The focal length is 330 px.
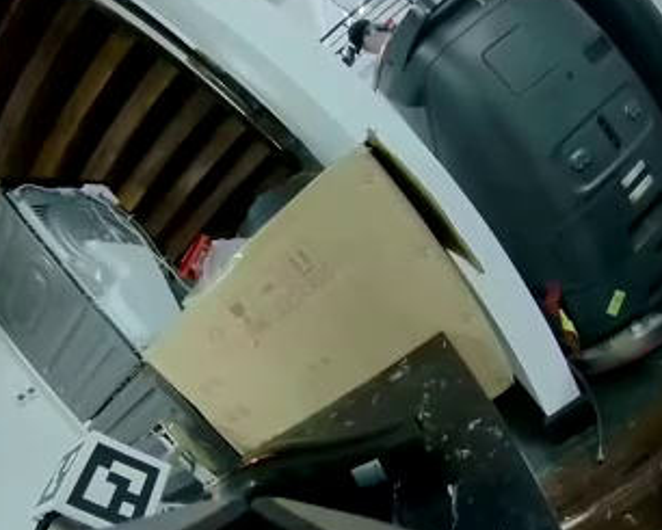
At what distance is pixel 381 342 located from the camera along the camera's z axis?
0.500m

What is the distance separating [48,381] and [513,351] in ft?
4.923

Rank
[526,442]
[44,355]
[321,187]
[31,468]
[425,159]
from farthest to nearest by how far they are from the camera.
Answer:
[31,468], [44,355], [526,442], [425,159], [321,187]

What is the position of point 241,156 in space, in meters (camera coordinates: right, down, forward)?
(-0.612, -0.792, 2.294)

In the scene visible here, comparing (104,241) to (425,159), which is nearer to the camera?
(425,159)

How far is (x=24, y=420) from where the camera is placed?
1.598 metres

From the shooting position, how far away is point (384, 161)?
0.468m

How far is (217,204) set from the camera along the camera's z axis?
7.770 feet

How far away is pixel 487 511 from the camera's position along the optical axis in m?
0.185

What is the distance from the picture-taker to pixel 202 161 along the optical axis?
209.4cm

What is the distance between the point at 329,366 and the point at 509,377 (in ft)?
1.057

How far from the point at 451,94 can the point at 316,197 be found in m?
0.556

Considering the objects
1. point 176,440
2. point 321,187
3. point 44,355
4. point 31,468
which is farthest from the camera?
point 31,468

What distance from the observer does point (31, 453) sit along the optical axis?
1.477m

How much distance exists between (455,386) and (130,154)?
2.097 metres

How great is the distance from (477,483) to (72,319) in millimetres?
1124

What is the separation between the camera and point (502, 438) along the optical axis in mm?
241

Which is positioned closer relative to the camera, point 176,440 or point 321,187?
point 321,187

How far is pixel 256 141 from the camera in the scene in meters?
2.271

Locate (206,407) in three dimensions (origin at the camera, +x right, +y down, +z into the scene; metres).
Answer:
(-0.231, 0.268, 0.544)

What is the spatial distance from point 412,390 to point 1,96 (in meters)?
2.086

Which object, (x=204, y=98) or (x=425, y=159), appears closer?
(x=425, y=159)

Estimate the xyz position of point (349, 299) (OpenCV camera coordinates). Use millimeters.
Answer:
(27, 49, 482)
